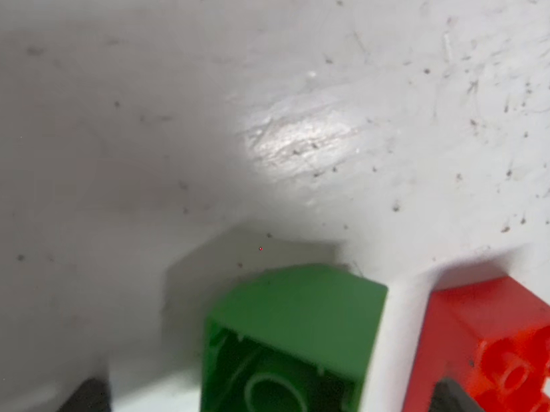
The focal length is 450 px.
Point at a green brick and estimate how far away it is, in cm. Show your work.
Pixel: (292, 328)
Edges: (203, 359), (360, 394)
Span in the image = √((360 - 203)² + (394 - 359)²) = 161 px
True span ≈ 3.1 cm
Distance = focal length · true span / span in the image = 450 · 3.1 / 161 = 8.7 cm
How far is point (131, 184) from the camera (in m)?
0.084
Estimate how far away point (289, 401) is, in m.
0.091
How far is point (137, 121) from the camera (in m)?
0.080
